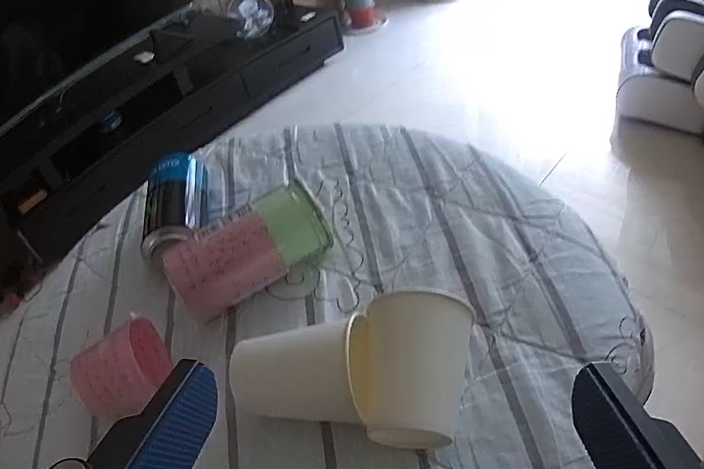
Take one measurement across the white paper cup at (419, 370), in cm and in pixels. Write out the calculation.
Real size ≈ 5.9 cm
Edges: (368, 361), (465, 378)
Apparent size = √((465 − 368)² + (378 − 361)²) = 98 px
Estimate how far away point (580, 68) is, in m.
1.909
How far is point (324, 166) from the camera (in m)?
0.512
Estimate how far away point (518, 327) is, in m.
0.354
